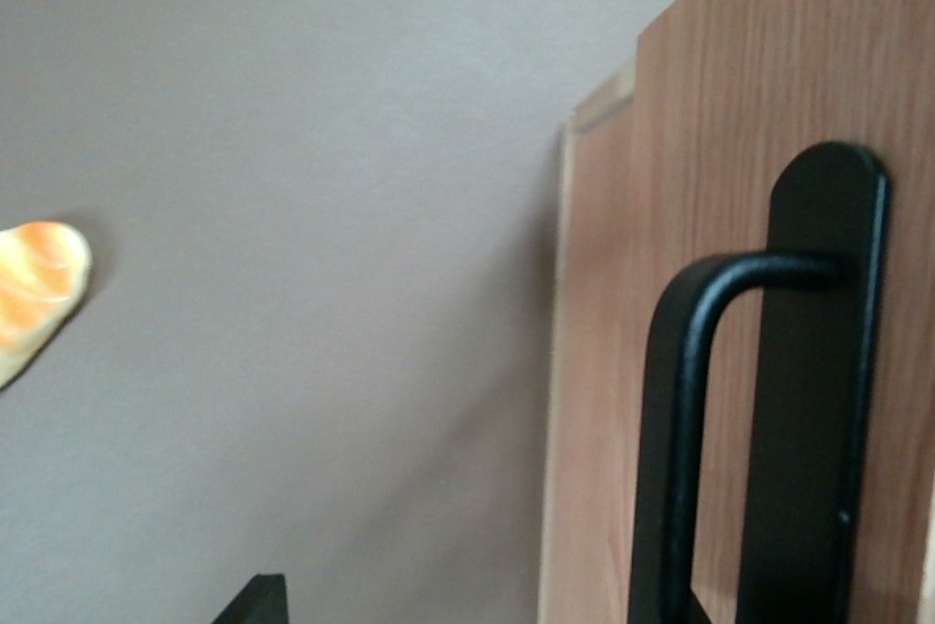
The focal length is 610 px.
Aiming the tool tip at the black handle @ column 690, row 444 without moving forward requires 4.5 cm right and 4.5 cm up.
